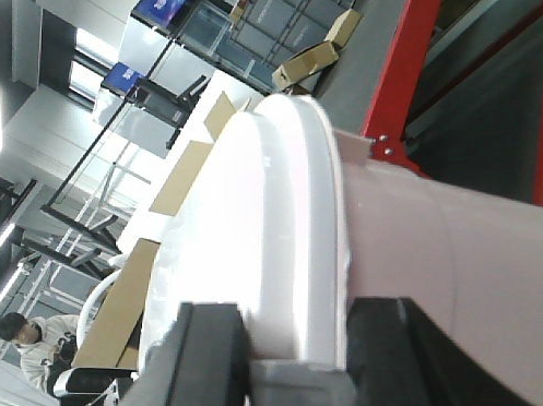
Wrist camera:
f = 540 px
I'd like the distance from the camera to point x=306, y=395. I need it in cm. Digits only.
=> 10
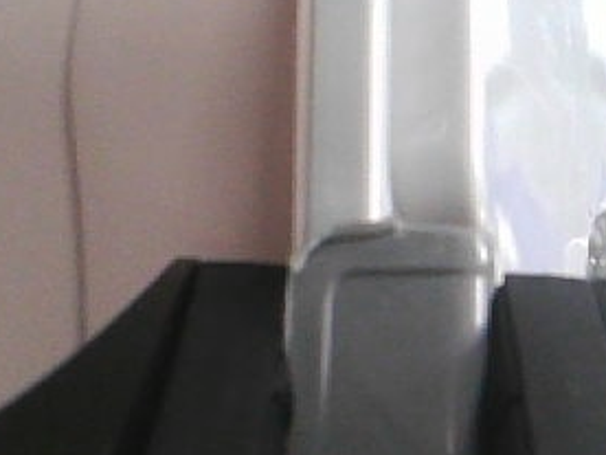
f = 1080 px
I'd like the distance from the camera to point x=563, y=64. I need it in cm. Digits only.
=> 15
